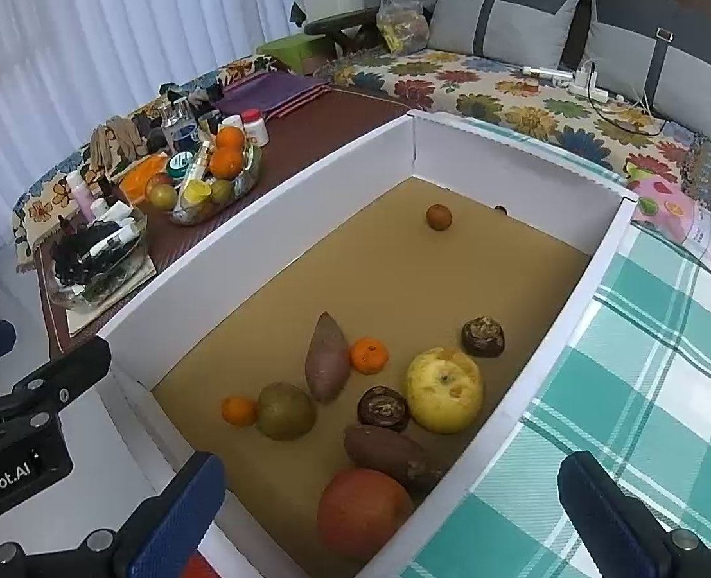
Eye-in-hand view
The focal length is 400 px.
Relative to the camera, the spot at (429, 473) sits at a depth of 262 mm.
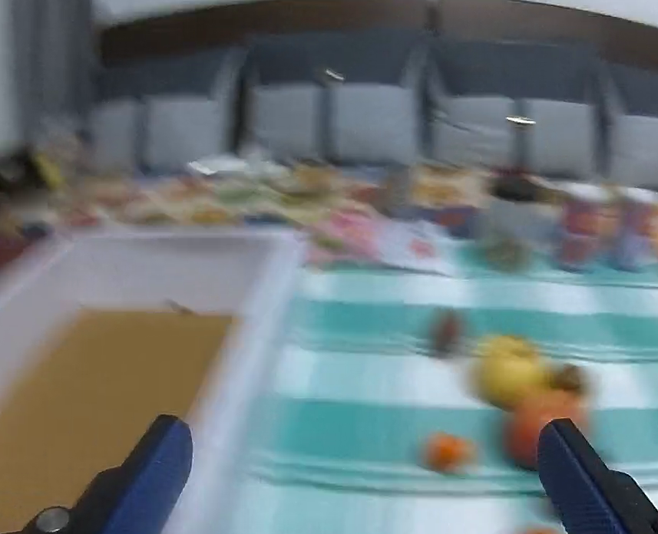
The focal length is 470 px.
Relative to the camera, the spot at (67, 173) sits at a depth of 1393 mm.
